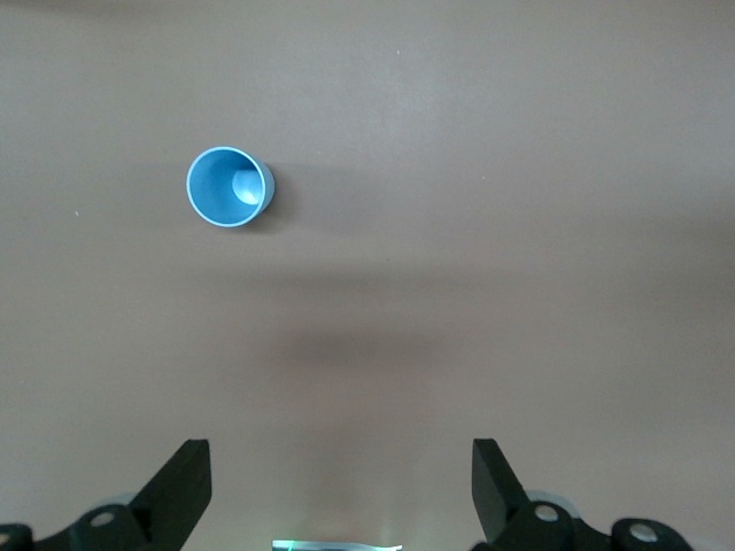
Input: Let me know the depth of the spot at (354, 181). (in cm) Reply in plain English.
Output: The range from the camera to the spot at (354, 181) is 54.4 cm.
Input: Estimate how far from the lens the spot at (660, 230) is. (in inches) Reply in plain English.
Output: Looking through the camera, the spot at (660, 230) is about 22.0 in away.
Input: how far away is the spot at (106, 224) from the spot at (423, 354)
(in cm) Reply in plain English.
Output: The real-world distance between the spot at (423, 354) and the spot at (106, 224) is approximately 44.0 cm.
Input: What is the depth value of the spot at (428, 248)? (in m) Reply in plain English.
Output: The spot at (428, 248) has a depth from the camera of 0.566 m.
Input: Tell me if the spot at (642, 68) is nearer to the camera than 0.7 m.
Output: yes
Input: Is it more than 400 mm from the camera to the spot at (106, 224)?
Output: yes
